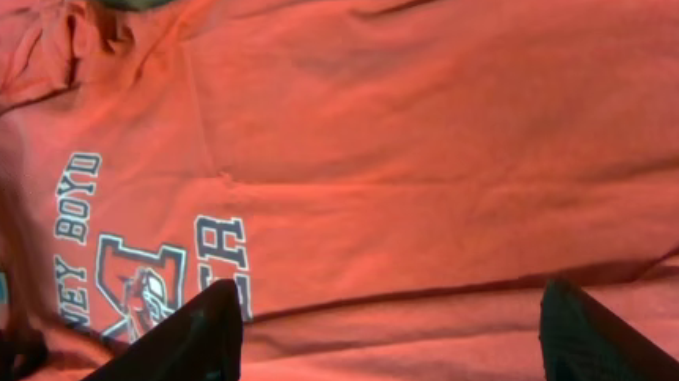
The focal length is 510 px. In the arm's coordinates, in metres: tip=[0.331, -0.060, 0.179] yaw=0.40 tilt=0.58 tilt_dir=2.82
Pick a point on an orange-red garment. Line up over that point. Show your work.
Orange-red garment: pixel (544, 88)
Spot straight below the gripper: (549, 179)
Error right in the image ~ -0.004 m
Error up in the image ~ 0.046 m
Image right, in the arm's axes = (cos(yaw), sin(yaw)) = (cos(0.40), sin(0.40)) = (0.921, 0.389)
Image up, in the arm's axes = (-sin(yaw), cos(yaw)) = (-0.389, 0.921)
Move = error right * image right + error up * image up = -0.004 * (0.921, 0.389) + 0.046 * (-0.389, 0.921) = (-0.022, 0.041) m
New position = tip + move = (0.331, -0.060) + (-0.022, 0.041) = (0.309, -0.019) m
Distance to move = sqrt((-0.022)**2 + 0.041**2) = 0.047 m
Lined up to begin with (within 0.02 m)? 0.047 >= 0.02, so no
